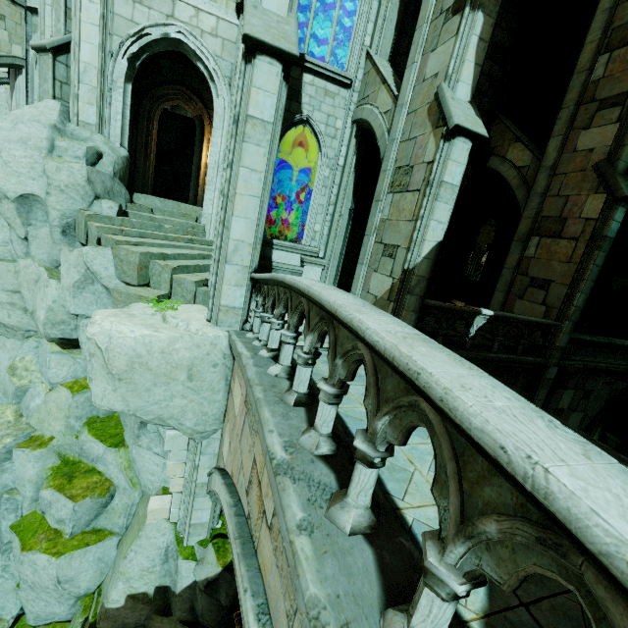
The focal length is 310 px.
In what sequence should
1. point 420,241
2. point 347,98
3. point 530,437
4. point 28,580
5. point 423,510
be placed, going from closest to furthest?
point 530,437 < point 423,510 < point 420,241 < point 28,580 < point 347,98

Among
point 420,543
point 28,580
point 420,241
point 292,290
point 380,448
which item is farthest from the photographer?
point 28,580

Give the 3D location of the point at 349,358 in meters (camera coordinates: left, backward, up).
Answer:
(-0.26, -2.31, -0.33)

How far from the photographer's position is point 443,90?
6.78 metres

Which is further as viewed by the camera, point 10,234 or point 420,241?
point 10,234

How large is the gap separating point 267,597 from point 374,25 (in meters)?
15.0

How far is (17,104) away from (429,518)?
20765 millimetres

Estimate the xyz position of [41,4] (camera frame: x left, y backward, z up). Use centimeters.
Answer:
(785, -905, 892)

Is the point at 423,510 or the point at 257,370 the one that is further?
the point at 257,370

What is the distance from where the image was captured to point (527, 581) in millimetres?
2248

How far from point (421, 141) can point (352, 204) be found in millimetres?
4559

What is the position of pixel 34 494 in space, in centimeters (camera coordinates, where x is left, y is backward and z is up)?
(757, -852, -488)

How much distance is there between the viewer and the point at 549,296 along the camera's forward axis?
9961mm

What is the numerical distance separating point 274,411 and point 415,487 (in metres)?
1.48

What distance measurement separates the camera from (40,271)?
8.82m

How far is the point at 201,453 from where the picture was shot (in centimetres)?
700

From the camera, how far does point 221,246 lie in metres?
6.02

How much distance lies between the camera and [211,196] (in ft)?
35.1

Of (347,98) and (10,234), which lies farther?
(347,98)

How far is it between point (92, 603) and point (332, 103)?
16762mm

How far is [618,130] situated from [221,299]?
456 inches

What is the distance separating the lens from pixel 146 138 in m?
14.5

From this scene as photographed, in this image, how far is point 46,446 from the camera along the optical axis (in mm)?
8523
